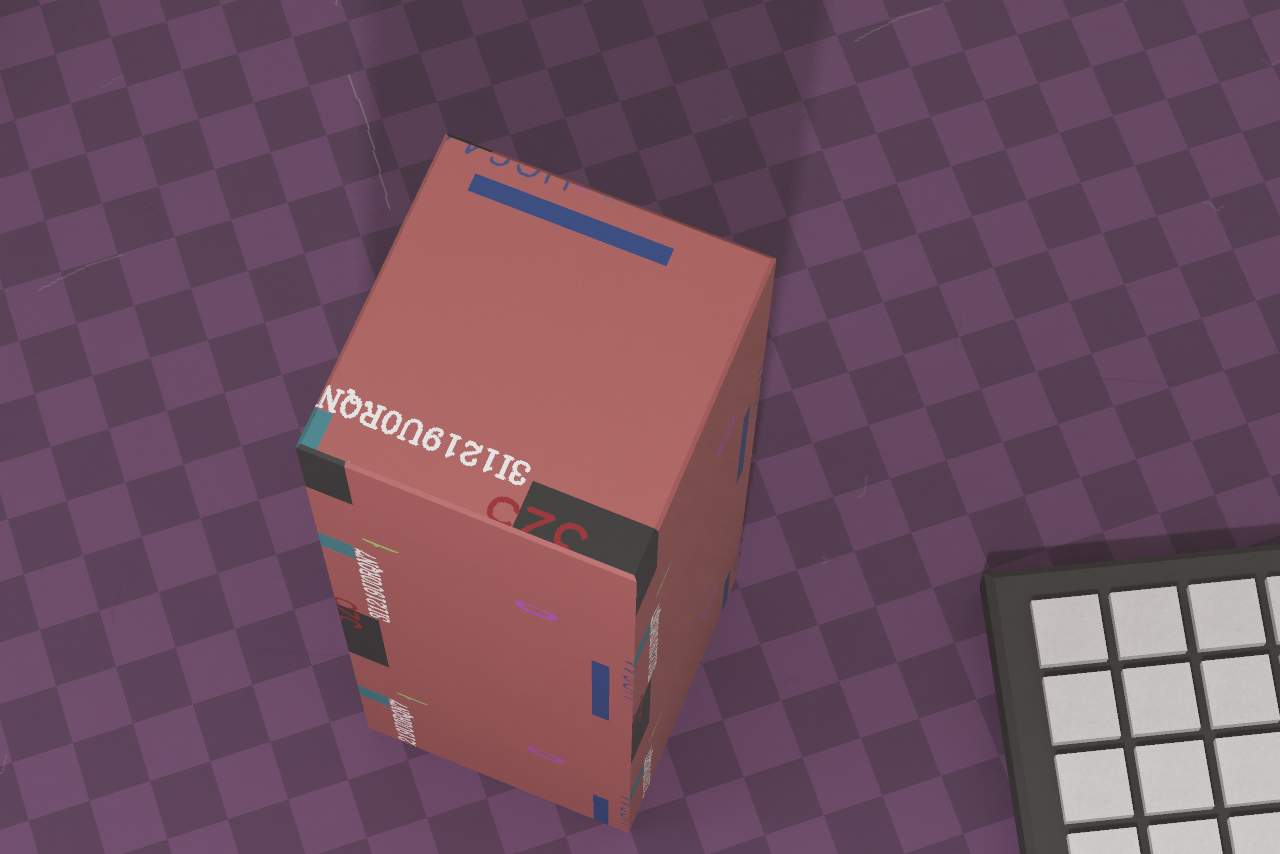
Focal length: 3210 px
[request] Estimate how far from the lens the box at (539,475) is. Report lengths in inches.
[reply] 23.0 inches
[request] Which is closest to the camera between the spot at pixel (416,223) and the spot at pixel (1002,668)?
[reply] The spot at pixel (416,223)
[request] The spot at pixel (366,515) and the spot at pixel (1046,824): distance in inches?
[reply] 8.6 inches
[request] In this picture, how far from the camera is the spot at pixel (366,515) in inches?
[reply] 23.9 inches
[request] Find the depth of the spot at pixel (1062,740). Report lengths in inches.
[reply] 29.7 inches
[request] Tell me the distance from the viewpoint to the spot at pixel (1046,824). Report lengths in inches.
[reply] 29.5 inches
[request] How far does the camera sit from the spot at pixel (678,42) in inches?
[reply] 32.9 inches
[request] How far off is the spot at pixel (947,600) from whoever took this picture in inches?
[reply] 30.8 inches
